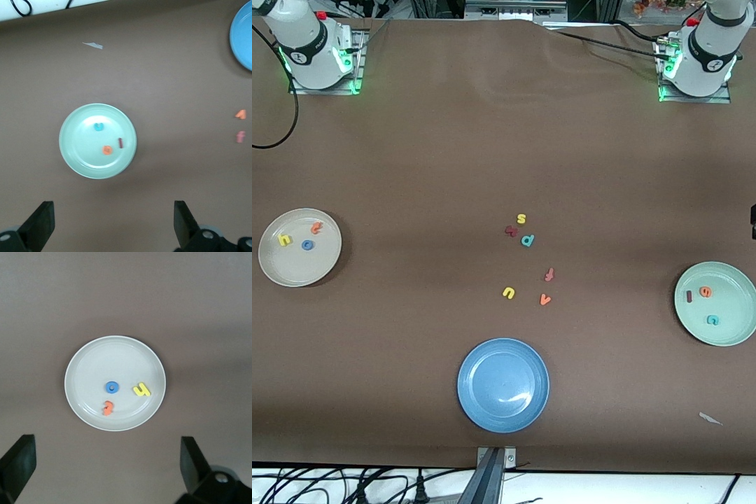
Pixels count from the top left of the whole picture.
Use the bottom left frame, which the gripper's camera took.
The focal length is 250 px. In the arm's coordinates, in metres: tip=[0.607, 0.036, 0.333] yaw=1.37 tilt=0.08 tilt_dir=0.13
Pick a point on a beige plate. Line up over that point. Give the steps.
Beige plate: pixel (90, 371)
Spot straight below the gripper: (115, 350)
Error right in the image ≈ -0.050 m
Error up in the image ≈ -0.041 m
Image right, in the arm's axes = (cos(yaw), sin(yaw)) = (cos(1.37), sin(1.37)) = (0.199, 0.980)
Image up, in the arm's axes = (-sin(yaw), cos(yaw)) = (-0.980, 0.199)
Move = error right × image right + error up × image up = -0.050 × (0.199, 0.980) + (-0.041) × (-0.980, 0.199) = (0.030, -0.057) m
Target = tip + move = (0.607, 0.036) + (0.030, -0.057) = (0.637, -0.021) m
Distance to move = √(0.030² + (-0.057)²) = 0.064 m
Lined up to begin with (within 0.02 m)? 0.064 ≥ 0.02, so no
